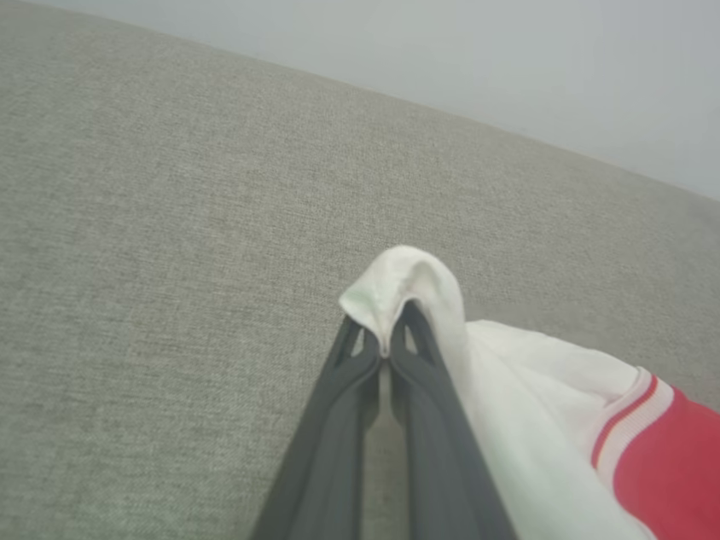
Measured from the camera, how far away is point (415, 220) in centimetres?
23.8

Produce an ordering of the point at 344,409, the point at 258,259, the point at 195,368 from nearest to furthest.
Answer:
the point at 344,409
the point at 195,368
the point at 258,259

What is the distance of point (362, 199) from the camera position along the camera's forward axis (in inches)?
9.46

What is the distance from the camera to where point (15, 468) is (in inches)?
4.81

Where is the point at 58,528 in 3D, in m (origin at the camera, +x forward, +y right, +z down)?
(0.116, -0.081, 0.069)

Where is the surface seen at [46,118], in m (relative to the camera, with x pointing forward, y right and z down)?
(0.225, -0.161, -0.078)

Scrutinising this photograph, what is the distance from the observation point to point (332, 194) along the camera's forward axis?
23.7 centimetres

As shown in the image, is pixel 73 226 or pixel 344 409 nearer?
pixel 344 409

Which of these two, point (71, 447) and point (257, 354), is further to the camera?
point (257, 354)

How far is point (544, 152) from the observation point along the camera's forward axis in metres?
0.357

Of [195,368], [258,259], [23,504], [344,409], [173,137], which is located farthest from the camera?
[173,137]

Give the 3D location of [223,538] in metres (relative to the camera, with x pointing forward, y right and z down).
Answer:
(0.123, -0.039, 0.077)

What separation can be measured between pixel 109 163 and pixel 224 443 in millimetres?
151

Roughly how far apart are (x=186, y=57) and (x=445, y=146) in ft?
0.653

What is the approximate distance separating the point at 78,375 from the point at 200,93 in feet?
0.670

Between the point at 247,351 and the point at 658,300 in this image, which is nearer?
the point at 247,351

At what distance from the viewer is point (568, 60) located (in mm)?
502

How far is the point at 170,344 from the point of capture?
15.6 cm

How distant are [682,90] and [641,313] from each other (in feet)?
1.567

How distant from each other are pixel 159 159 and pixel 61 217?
0.056m

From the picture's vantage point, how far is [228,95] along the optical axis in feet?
0.941

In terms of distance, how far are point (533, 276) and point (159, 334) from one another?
186mm

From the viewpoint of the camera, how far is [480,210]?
10.35 inches
